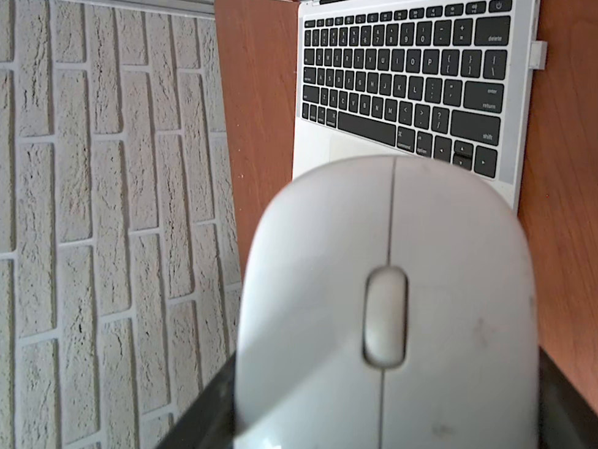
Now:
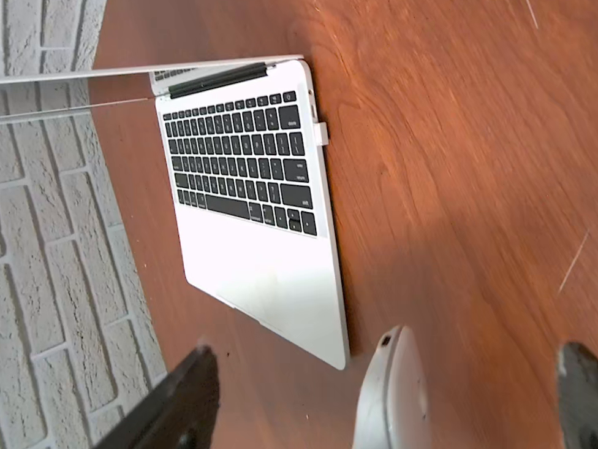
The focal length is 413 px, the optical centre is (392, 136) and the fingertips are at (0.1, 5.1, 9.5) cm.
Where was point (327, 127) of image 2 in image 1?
[548, 48]
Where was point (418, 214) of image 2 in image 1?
out of view
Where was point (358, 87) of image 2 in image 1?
out of view
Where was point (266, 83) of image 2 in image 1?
out of view
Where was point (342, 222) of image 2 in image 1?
[535, 169]
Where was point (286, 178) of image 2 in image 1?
[465, 104]
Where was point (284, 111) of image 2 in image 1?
[485, 24]
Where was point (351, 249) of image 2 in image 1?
[539, 204]
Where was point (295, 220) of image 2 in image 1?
[463, 155]
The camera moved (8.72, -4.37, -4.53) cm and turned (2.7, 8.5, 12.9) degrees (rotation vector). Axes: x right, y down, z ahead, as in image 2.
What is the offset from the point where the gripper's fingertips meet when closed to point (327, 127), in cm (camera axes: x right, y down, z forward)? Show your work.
Match in image 1: (548, 48)
Lens distortion: small
Corrected for the turn = (548, 48) rotated by (-2.7, -8.5, -12.9) degrees = (461, 47)
Parallax in x = 461 - 327 = 134 px
Pixels from centre = 461 - 392 = 69 px
Depth = (focal length * move right - pixels from centre * move ahead) / parallax = (413 * 8.72 - 69 * (-4.53)) / 134 = (3601.36 - (-312.57)) / 134 = 3913.93 / 134 = 29.2 cm
Right of the camera = (x - centre x) * depth / focal length = (327 - 392) * 29.2 / 413 = -4.6 cm
Down from the camera = (y - centre y) * depth / focal length = (127 - 136) * 29.2 / 413 = -0.6 cm
From the fingertips = (right, down, depth) - fingertips = (-4.6, -0.6, 29.2) - (0.1, 5.1, 9.5) = (-4.7, -5.7, 19.7) cm
If I closed now, would that point be between the fingertips? no
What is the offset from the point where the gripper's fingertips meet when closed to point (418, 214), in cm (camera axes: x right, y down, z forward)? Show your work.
Match in image 1: out of view, so can't triangulate
Estimated depth ≈ 24.6 cm
Right of the camera ≈ 1.5 cm
Down from the camera ≈ 4.4 cm
From the fingertips = (right, down, depth) - fingertips = (1.5, 4.4, 24.6) - (0.1, 5.1, 9.5) = (1.4, -0.7, 15.1) cm
If I closed now, would that point be between the fingertips? no
